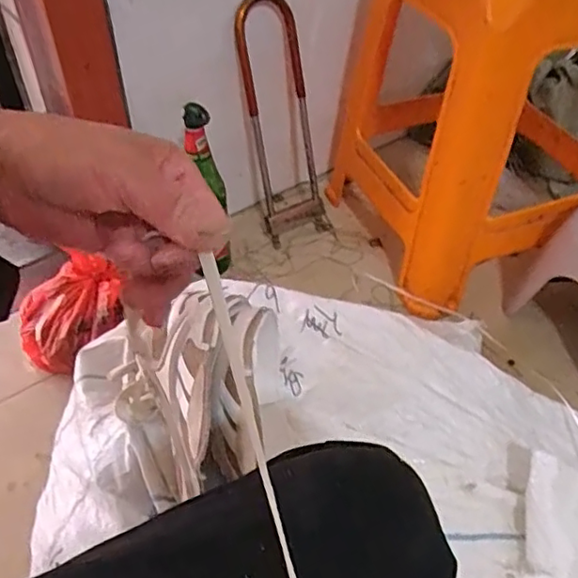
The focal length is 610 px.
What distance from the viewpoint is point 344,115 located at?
1096mm

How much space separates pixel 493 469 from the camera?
0.69 meters

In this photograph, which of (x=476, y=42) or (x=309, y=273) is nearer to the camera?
(x=476, y=42)

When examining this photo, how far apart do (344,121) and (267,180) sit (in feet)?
0.57

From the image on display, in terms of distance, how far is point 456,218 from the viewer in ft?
2.74

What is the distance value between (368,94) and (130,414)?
0.66 meters

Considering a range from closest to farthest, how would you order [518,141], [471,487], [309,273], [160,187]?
[160,187]
[471,487]
[309,273]
[518,141]

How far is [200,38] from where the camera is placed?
0.89 metres

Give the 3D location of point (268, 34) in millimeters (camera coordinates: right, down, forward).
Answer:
(-32, -398, 951)

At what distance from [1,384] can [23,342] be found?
0.06m

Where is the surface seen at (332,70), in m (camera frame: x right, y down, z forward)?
(0.076, -0.386, 1.073)

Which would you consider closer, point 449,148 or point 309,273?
point 449,148

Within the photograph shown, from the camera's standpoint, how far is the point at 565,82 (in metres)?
1.09

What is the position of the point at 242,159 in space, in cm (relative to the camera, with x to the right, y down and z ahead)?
(-8.0, -22.7, 106.1)

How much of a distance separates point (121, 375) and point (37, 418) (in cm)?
19.0

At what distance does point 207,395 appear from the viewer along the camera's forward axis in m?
0.58

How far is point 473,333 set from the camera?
34.16 inches

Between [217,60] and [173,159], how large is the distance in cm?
73.1

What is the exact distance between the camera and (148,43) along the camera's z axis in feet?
2.85

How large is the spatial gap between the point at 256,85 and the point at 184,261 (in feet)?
2.63

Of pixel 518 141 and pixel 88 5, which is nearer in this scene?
pixel 88 5

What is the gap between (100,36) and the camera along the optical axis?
2.907 feet

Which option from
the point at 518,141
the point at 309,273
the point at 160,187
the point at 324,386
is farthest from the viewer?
the point at 518,141
